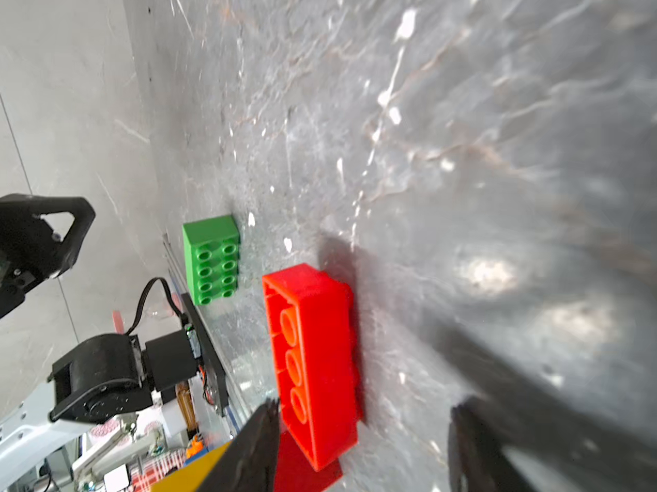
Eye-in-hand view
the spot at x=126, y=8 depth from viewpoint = 505 millimetres
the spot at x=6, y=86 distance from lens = 577 millimetres
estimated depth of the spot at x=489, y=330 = 79 millimetres
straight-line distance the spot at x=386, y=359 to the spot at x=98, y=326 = 784 millimetres
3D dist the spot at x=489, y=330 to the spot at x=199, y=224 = 214 millimetres
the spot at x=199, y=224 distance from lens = 251 millimetres
